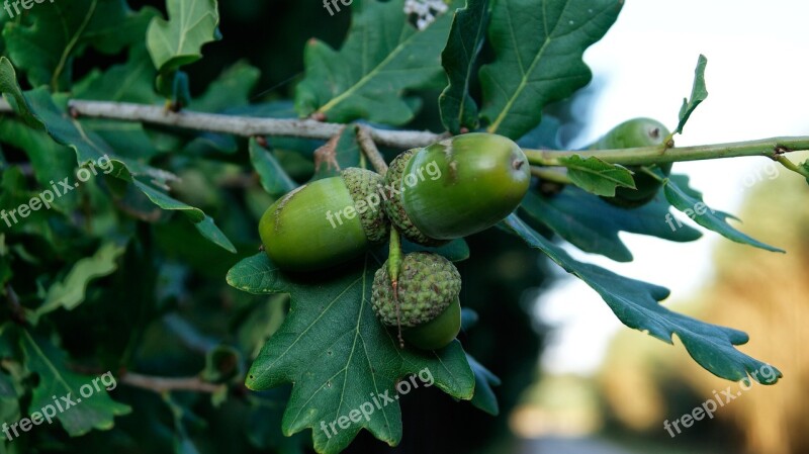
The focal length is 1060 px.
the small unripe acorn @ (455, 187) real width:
1.7 cm
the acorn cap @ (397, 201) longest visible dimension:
1.6 cm
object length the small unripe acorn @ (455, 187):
2.6 cm
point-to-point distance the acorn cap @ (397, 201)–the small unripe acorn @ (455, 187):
1.5 cm
